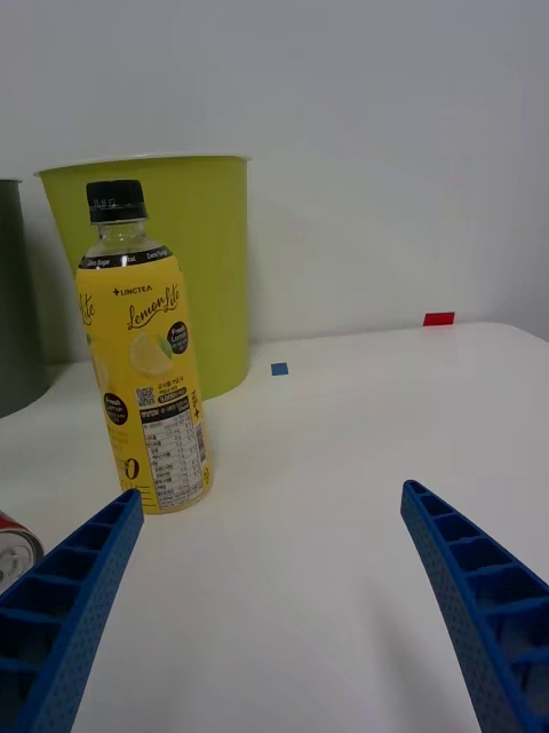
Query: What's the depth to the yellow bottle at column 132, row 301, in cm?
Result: Roughly 24.6 centimeters.
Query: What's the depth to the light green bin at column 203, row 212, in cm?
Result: Roughly 40.2 centimeters.
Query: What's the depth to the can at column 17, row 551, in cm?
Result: Roughly 23.1 centimeters.
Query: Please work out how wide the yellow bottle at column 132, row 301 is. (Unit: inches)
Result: Roughly 2.3 inches.
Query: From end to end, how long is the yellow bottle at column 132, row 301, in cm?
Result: Roughly 20.3 centimeters.
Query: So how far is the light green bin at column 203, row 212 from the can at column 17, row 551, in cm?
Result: Roughly 29.8 centimeters.
